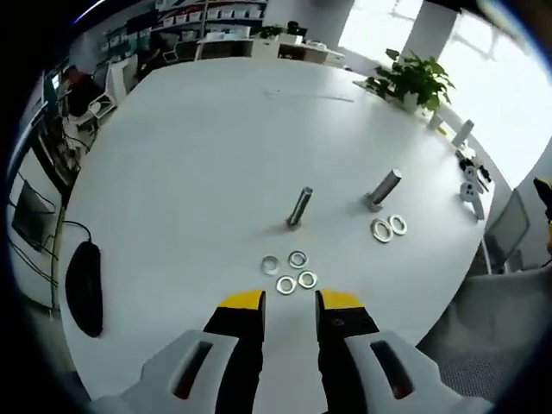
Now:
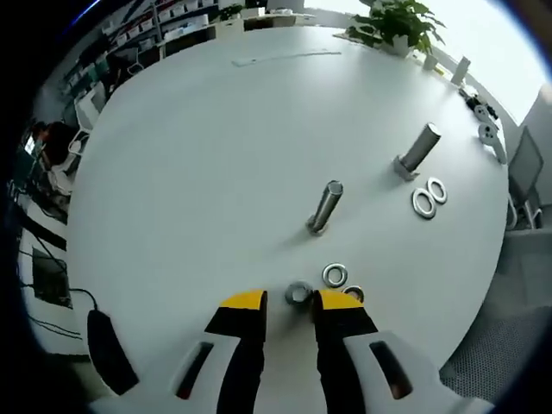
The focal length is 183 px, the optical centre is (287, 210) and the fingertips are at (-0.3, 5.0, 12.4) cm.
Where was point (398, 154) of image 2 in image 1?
[369, 191]
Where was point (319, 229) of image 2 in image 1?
[293, 225]
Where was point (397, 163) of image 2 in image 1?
[366, 197]
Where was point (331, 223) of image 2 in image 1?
[303, 224]
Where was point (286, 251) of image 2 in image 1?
[260, 239]
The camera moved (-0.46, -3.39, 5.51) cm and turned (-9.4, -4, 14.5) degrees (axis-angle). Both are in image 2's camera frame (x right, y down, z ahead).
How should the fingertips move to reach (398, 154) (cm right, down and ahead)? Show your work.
Match in image 1: (369, 191)
Lens distortion: too large to triangulate
Depth by eye ≈ 16.8 cm
Right of the camera ≈ 12.3 cm
Down from the camera ≈ -6.2 cm
Offset = (right, down, depth) - fingertips = (12.3, -6.2, 16.8) - (-0.3, 5.0, 12.4) = (12.6, -11.2, 4.4) cm
Would closing now pinch that exact spot? no
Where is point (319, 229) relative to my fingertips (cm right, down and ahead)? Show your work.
Match in image 1: (293, 225)
Lens distortion: small
With the camera's turn undone = (293, 225) rotated by (9.4, 4, -14.5) degrees = (306, 192)
Shift in y = 192 - 229 = -37 px
Pixels from centre = 192 - 210 = -18 px
Depth = (focal length * move down - pixels from centre * move ahead) / shift = (183 * (-3.39) - (-18) * 5.51) / (-37) = (-620.37 - (-99.18)) / (-37) = -521.19 / (-37) = 14.1 cm
Right of the camera = (x - centre x) * depth / focal length = (319 - 287) * 14.1 / 183 = 2.5 cm
Down from the camera = (y - centre y) * depth / focal length = (229 - 210) * 14.1 / 183 = 1.5 cm
Offset = (right, down, depth) - fingertips = (2.5, 1.5, 14.1) - (-0.3, 5.0, 12.4) = (2.8, -3.5, 1.7) cm
Would closing now pinch that exact spot? no
